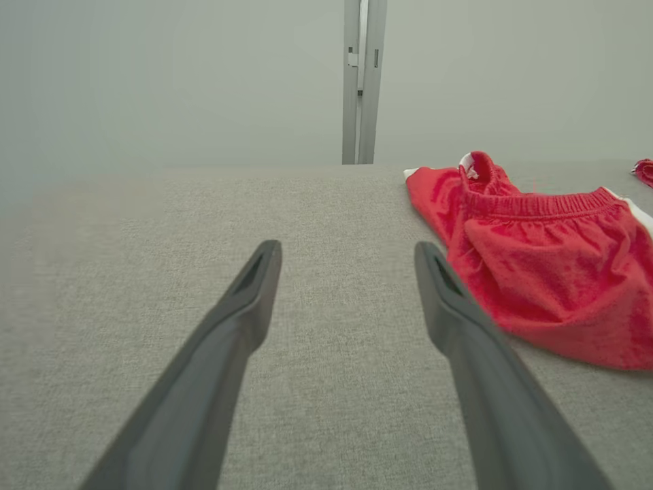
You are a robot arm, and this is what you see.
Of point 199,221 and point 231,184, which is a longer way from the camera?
point 231,184
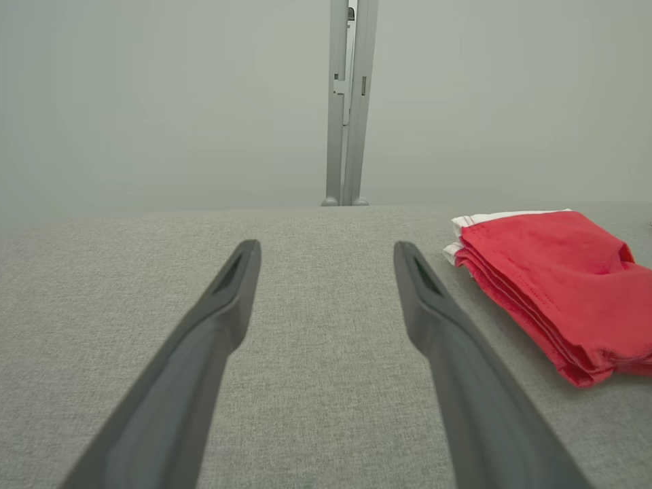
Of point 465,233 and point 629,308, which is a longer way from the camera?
point 465,233
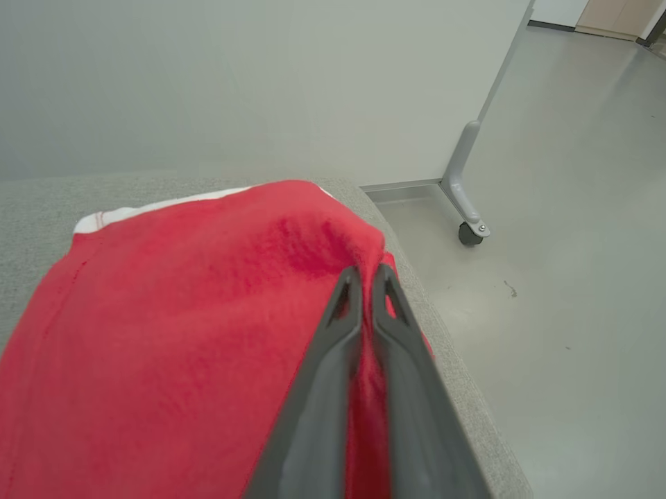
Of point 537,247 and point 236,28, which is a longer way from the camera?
point 537,247
